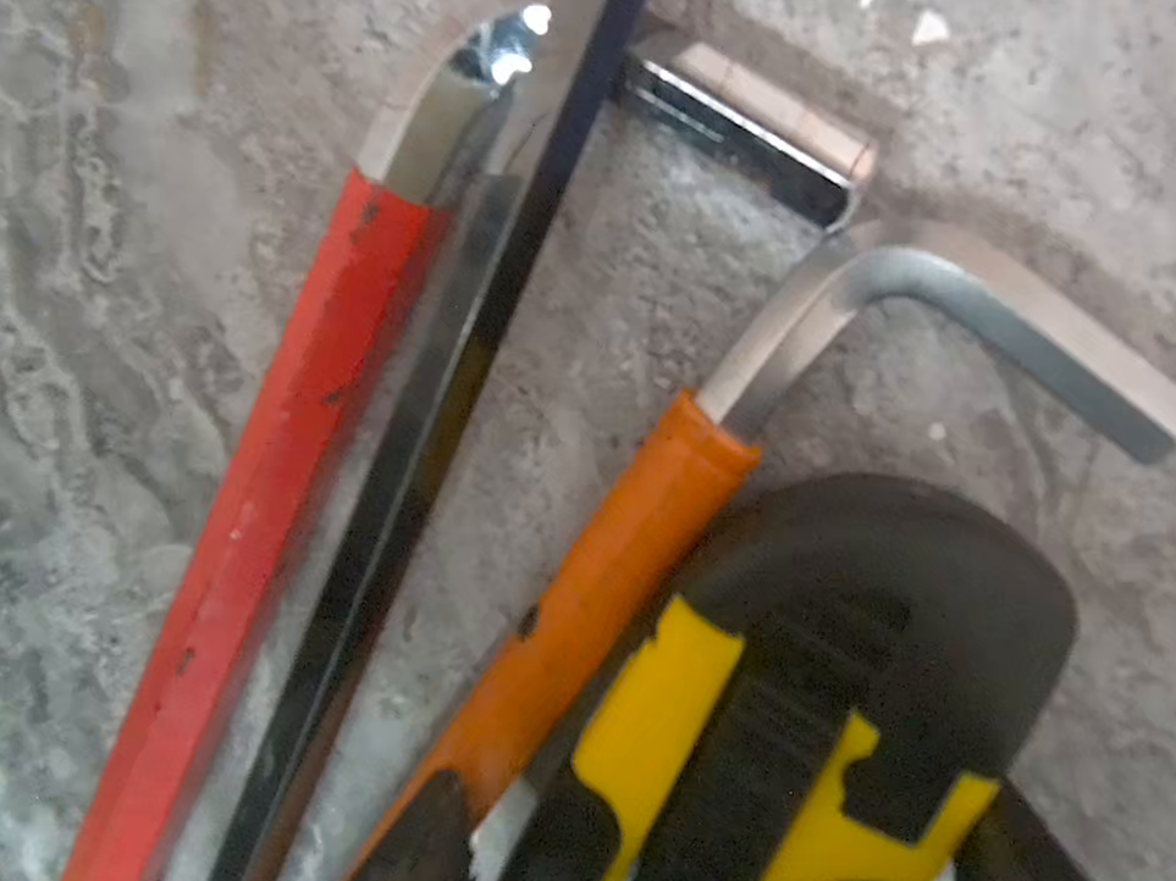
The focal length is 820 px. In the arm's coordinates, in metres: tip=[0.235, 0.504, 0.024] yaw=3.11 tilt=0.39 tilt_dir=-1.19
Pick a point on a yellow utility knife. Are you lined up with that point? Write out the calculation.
Yellow utility knife: pixel (723, 768)
Where the gripper would land: (686, 809)
Error right in the picture ≈ 0.006 m
Error up in the picture ≈ 0.012 m
Picture right, in the arm's axes = (cos(yaw), sin(yaw)) = (cos(3.11), sin(3.11)) = (-1.000, 0.032)
Picture up, in the arm's axes = (-sin(yaw), cos(yaw)) = (-0.032, -1.000)
Move = error right × picture right + error up × picture up = 0.006 × (-1.000, 0.032) + 0.012 × (-0.032, -1.000) = (-0.006, -0.012) m
Target = tip + move = (0.235, 0.504) + (-0.006, -0.012) = (0.229, 0.492) m
Length of the move = √((-0.006)² + (-0.012)²) = 0.013 m
Lined up (within 0.02 m)? 0.013 < 0.02, so yes
